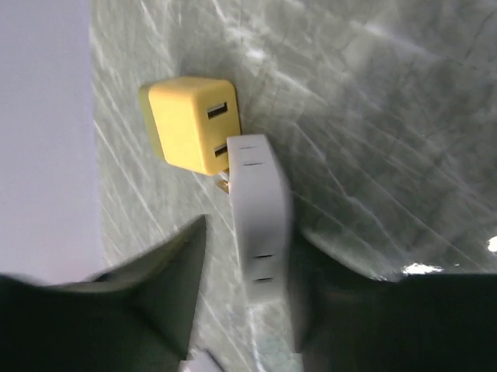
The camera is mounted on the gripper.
1. If the screen darkens row by row starting at the bottom, which of the yellow plug near <190, 125> or the white plug near <260, 210> goes dark first?
the white plug
2. A graduated filter darkens the photo progressively toward its top edge. Which of the yellow plug near <190, 125> or the white plug near <260, 210> gets darkened more?
the yellow plug
